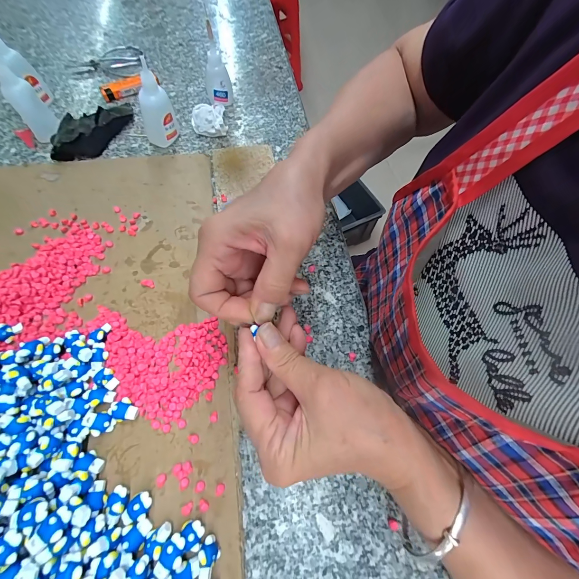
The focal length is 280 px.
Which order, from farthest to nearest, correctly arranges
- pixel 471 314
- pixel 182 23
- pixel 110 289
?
pixel 182 23 → pixel 110 289 → pixel 471 314

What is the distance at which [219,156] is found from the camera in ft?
1.107

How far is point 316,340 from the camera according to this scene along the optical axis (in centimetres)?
26.3

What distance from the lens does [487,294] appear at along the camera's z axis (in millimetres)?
168

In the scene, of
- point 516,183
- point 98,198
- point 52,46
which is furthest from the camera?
point 52,46

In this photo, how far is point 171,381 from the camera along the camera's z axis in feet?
0.768

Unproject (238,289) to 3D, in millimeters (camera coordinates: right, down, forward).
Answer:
(-38, 0, 211)

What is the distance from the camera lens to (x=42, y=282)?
0.258 metres

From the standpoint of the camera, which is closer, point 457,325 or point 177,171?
point 457,325

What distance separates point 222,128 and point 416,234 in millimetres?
305

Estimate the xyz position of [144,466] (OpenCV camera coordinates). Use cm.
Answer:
(-10.9, 13.4, 21.1)

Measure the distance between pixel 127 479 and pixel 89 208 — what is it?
271 mm

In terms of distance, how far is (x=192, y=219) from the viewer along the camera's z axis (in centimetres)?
31.4

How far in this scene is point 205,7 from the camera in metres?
0.532

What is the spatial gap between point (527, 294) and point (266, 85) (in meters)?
0.460

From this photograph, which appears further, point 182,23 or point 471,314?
point 182,23

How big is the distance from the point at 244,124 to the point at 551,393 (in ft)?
1.404

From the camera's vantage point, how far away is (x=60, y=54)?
443 mm

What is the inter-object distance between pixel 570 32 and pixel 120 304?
35.7cm

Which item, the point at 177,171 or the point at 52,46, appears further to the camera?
the point at 52,46

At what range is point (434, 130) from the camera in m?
0.307

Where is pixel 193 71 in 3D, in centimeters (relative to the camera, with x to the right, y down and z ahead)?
(-15.3, -34.8, 44.5)

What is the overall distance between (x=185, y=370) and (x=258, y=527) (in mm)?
127
